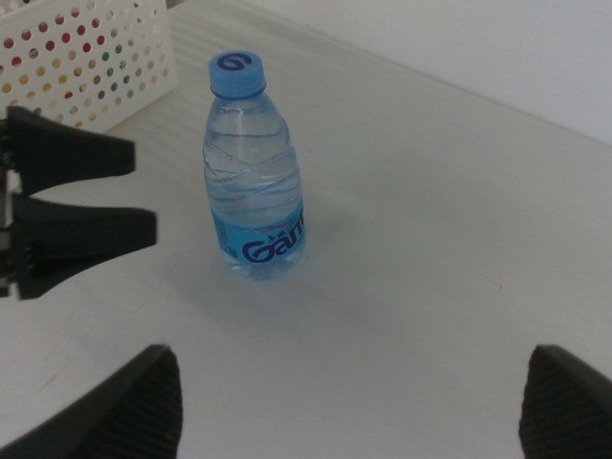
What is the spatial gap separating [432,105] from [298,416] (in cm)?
35.1

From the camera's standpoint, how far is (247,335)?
39.6 cm

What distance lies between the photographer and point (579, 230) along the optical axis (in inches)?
17.67

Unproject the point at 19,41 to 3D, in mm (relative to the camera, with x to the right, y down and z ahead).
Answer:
(-217, -143, 447)

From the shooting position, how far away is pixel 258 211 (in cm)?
37.4

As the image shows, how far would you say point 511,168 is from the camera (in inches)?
19.80

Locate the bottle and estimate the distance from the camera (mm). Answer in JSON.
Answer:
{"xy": [254, 180], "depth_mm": 359}

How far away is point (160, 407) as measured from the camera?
0.347 feet

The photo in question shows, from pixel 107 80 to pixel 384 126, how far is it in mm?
260

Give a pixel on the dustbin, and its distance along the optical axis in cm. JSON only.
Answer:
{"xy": [58, 58], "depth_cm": 48.2}

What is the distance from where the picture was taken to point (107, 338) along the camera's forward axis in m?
0.399

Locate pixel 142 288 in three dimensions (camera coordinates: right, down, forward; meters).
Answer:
(-0.120, 0.044, 0.429)

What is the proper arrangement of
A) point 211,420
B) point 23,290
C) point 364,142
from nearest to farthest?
1. point 23,290
2. point 211,420
3. point 364,142

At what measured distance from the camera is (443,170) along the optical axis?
0.507m

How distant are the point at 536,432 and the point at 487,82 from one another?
525 mm

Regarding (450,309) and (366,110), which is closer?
(450,309)

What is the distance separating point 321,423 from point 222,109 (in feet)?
0.642

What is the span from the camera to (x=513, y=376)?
14.30 inches

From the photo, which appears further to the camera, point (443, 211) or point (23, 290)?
point (443, 211)
